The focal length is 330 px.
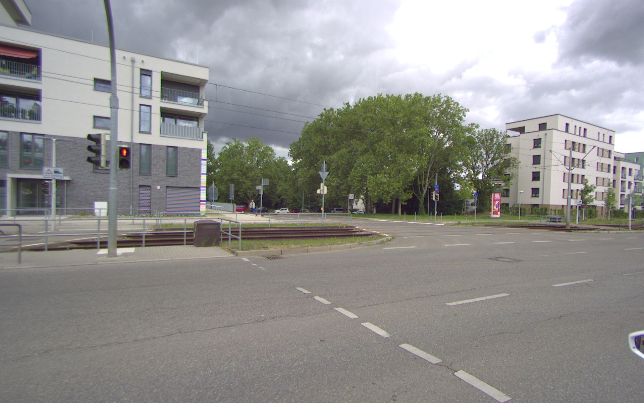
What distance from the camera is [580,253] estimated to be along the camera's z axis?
10.9 m

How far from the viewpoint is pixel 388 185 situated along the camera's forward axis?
4193 centimetres

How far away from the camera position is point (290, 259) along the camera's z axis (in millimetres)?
8973

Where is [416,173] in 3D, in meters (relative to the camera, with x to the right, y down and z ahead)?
(15.47, -4.91, 55.41)

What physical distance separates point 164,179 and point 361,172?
79.7ft

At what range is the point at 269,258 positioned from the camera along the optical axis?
28.9 ft

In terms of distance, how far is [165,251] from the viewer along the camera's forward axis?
9.37 meters

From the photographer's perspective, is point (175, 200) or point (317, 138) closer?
point (175, 200)

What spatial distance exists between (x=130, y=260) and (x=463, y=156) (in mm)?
51523

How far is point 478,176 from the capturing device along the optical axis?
56167 millimetres

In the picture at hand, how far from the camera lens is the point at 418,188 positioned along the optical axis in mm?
55299

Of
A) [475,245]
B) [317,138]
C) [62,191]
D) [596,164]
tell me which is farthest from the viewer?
[596,164]

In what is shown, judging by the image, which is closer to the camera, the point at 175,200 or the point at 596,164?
the point at 175,200

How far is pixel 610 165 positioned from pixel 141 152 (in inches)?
3575

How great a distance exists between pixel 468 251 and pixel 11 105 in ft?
103

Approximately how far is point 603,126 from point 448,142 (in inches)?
1573

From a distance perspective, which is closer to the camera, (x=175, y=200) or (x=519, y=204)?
(x=175, y=200)

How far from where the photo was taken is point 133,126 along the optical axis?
27.4 m

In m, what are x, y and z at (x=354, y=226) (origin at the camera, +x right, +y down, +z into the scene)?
(2.04, 1.43, 22.30)

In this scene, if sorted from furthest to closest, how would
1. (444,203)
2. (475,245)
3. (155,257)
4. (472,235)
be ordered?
(444,203)
(472,235)
(475,245)
(155,257)

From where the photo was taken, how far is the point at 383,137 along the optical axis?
42183mm

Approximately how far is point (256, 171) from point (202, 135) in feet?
156

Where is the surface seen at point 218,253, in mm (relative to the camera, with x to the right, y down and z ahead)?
(-2937, 1325, 9139)
